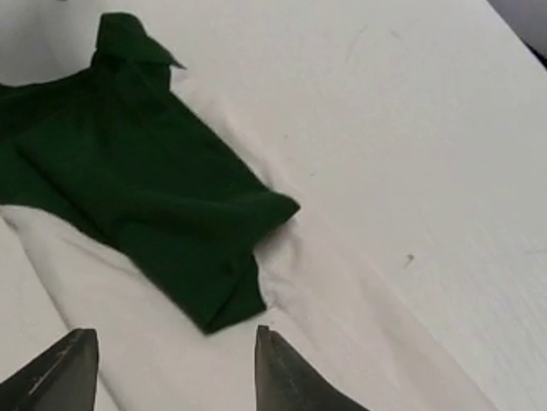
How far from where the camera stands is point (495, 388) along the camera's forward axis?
38.5cm

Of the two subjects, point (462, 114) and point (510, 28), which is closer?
point (462, 114)

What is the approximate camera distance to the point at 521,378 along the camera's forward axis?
388mm

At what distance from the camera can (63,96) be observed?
1.560 feet

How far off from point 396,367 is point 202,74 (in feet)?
0.874

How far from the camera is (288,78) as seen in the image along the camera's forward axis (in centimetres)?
50.8

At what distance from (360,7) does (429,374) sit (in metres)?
0.306

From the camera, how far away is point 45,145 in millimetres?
446

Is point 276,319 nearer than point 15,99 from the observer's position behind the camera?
Yes

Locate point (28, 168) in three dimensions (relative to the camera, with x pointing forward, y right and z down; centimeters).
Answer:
(44.6, -17.4, -2.7)

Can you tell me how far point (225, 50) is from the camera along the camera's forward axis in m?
0.523

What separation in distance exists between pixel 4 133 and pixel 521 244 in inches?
14.50

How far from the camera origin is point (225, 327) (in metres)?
0.396

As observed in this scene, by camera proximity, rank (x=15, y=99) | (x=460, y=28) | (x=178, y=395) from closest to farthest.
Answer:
1. (x=178, y=395)
2. (x=15, y=99)
3. (x=460, y=28)

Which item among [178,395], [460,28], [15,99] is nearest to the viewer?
[178,395]

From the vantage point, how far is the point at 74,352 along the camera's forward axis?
12.0cm

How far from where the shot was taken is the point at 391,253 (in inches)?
16.93

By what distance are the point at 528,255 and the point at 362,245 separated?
0.105 m

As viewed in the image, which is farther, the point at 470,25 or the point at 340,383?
the point at 470,25

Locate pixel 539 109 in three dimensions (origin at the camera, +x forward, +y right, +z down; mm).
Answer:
(494, 190, -68)

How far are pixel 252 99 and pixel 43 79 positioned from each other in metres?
0.168

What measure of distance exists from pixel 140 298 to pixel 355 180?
0.170m

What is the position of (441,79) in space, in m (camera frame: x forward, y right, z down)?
(0.508, 0.123, -0.092)
